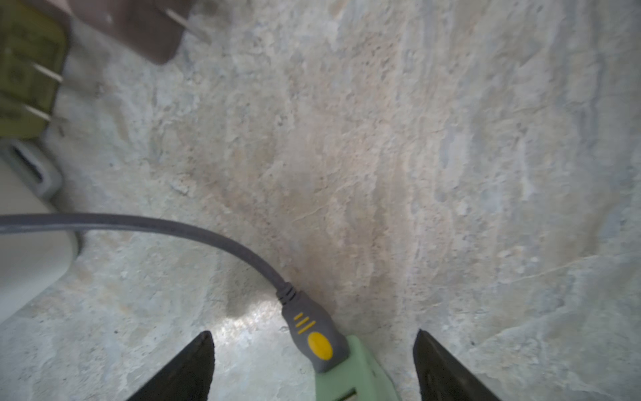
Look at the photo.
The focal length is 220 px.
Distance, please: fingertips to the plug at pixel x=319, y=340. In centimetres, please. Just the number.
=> 0.5
